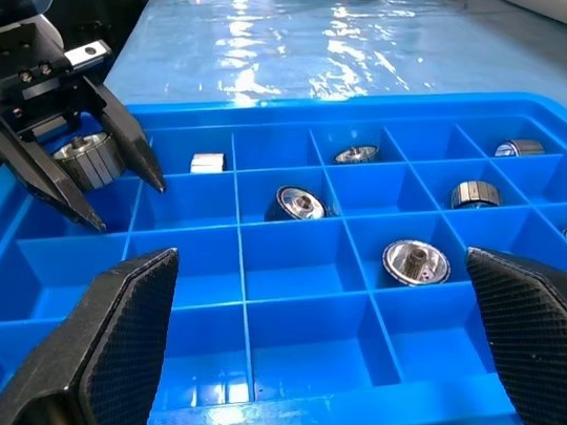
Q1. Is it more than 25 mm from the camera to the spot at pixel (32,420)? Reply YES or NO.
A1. YES

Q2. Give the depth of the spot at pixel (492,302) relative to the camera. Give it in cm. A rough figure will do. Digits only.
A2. 9

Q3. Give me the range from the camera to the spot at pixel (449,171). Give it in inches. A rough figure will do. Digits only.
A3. 10

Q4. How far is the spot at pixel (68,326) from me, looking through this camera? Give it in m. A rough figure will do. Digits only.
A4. 0.06

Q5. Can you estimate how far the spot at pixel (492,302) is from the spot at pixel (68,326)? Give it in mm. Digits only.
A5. 85

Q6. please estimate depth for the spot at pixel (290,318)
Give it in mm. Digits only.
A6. 179

